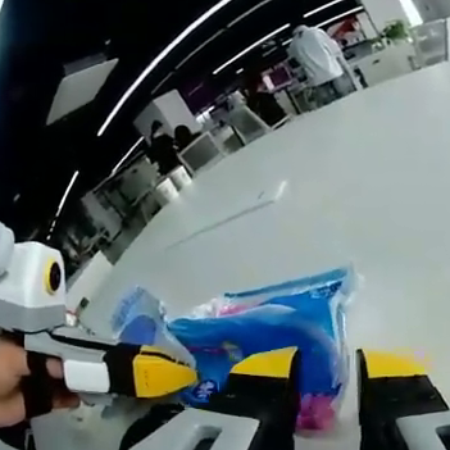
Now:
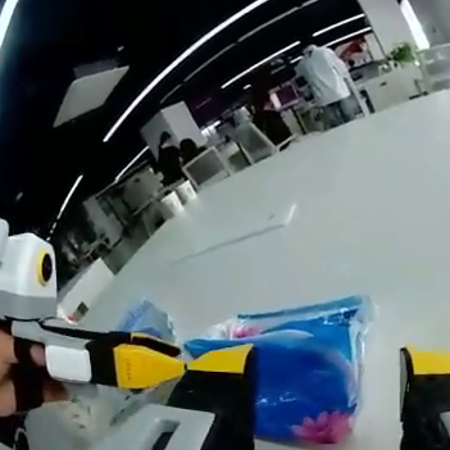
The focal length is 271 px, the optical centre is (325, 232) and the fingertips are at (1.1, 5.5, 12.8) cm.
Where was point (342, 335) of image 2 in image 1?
[323, 308]
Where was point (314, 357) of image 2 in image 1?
[298, 333]
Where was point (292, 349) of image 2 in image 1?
[275, 325]
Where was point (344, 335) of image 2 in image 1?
[325, 308]
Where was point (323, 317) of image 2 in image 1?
[310, 291]
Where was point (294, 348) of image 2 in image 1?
[277, 324]
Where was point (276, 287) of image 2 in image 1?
[264, 264]
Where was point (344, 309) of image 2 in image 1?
[330, 282]
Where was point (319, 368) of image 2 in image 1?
[304, 346]
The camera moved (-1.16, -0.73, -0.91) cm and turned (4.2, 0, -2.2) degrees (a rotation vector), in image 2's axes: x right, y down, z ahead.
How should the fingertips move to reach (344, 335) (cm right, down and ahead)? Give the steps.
Match in image 1: (325, 308)
Lens distortion: small
Without the rotation = (325, 308) rotated by (-4.2, 0, 2.2) degrees = (322, 330)
Disparity in x = 322 − 344 = -22 px
Pixels from centre = 322 − 325 = -3 px
Depth = (focal length × move right − pixels from centre × move ahead) / disparity = (271 × (-1.16) − (-3) × (-0.91)) / (-22) = (-314.36 − 2.73) / (-22) = -317.09 / (-22) = 14.4 cm
Right of the camera ≈ 1.1 cm
Down from the camera ≈ 5.8 cm
Offset = (right, down, depth) − fingertips = (1.1, 5.8, 14.4) − (1.1, 5.5, 12.8) = (0.0, 0.3, 1.6) cm
Would closing now pinch that exact spot? no
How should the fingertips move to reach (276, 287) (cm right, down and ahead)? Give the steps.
Match in image 1: (264, 264)
Lens distortion: small
Without the rotation = (264, 264) rotated by (-4.2, 0, 2.2) degrees = (262, 282)
Disparity in x = 262 − 276 = -14 px
Pixels from centre = 262 − 325 = -63 px
Depth = (focal length × move right − pixels from centre × move ahead) / disparity = (271 × (-1.16) − (-63) × (-0.91)) / (-14) = (-314.36 − 57.33) / (-14) = -371.69 / (-14) = 26.5 cm
Right of the camera ≈ -4.9 cm
Down from the camera ≈ 5.6 cm
Offset = (right, down, depth) − fingertips = (-4.9, 5.6, 26.5) − (1.1, 5.5, 12.8) = (-6.0, 0.1, 13.7) cm
Would closing now pinch that exact spot? no
